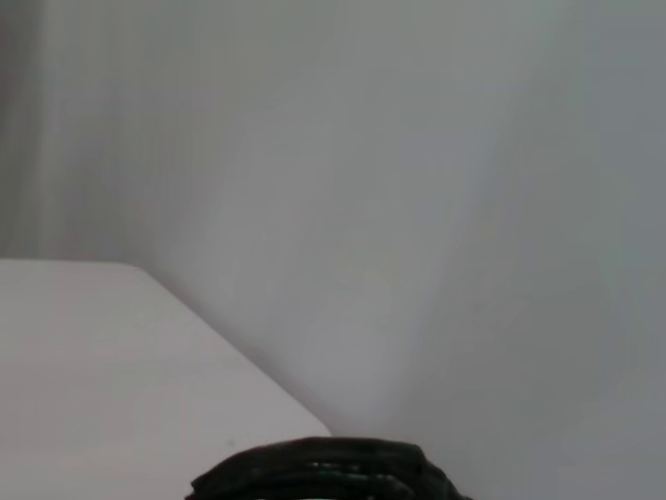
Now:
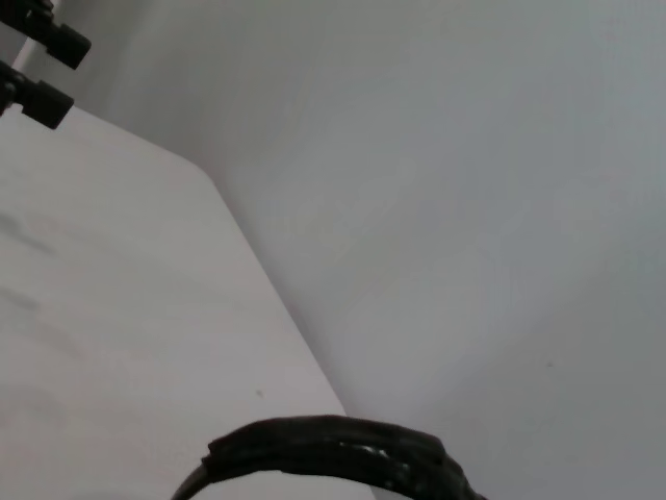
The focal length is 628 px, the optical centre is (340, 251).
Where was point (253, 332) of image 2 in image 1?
[214, 392]
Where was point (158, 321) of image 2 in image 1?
[109, 417]
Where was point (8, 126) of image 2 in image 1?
out of view
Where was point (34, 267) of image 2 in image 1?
out of view
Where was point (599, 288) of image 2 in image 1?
[487, 219]
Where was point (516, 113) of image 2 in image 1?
[364, 97]
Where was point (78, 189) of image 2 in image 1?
[3, 328]
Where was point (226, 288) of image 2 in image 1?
[177, 362]
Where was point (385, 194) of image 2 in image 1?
[290, 216]
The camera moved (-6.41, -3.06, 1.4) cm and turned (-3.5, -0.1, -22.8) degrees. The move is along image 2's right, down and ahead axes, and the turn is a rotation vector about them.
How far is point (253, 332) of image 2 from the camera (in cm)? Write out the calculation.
Same point in image 1: (214, 392)
Lens distortion: small
Corrected for the turn = (214, 392) rotated by (3.5, 0.1, 22.8) degrees = (179, 294)
Parallax in x = 179 - 253 = -74 px
Pixels from centre = 179 - 340 = -161 px
Depth = (focal length · move right - pixels from centre · move ahead) / parallax = (628 · (-6.41) - (-161) · 1.4) / (-74) = (-4025.48 - (-225.4)) / (-74) = -3800.08 / (-74) = 51.4 cm
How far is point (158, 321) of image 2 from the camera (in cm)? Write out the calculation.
Same point in image 1: (109, 417)
Lens distortion: small
Corrected for the turn = (109, 417) rotated by (3.5, 0.1, 22.8) degrees = (74, 277)
Parallax in x = 74 - 158 = -84 px
Pixels from centre = 74 - 340 = -266 px
Depth = (focal length · move right - pixels from centre · move ahead) / parallax = (628 · (-6.41) - (-266) · 1.4) / (-84) = (-4025.48 - (-372.4)) / (-84) = -3653.08 / (-84) = 43.5 cm
